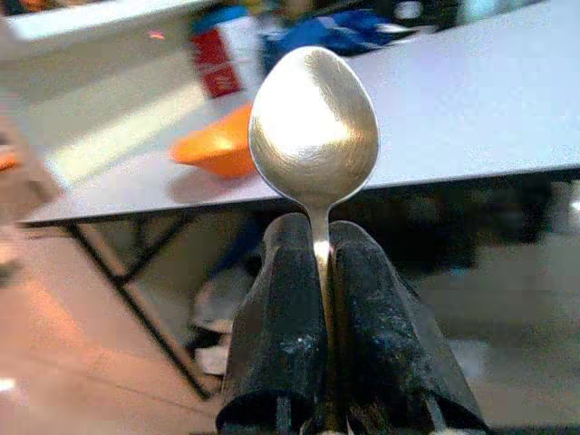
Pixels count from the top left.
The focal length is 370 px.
### How far is the silver spoon at (313, 127) from me, looking through this camera?
Its depth is about 11.3 cm.

### So how much further back is the spot at (362, 134) than the spot at (361, 321), then?
Estimated 5.1 cm.

### Please report the distance between the lens and the spot at (173, 118).
It's roughly 97.9 cm from the lens.

### I'd like the distance from the camera to the spot at (357, 101).
Roughly 11.3 cm.

### Based on this photo, what's the distance between the silver spoon at (313, 127) and the spot at (361, 321)?
6.9 cm

### Is the spot at (344, 66) further back in the scene than the spot at (347, 409)? Yes or no?
Yes.

### In this picture, how far from the camera is the spot at (562, 169)?
I'd say 27.2 cm.

### How far from the spot at (562, 169) is the spot at (362, 134)?
Straight line: 24.1 cm.

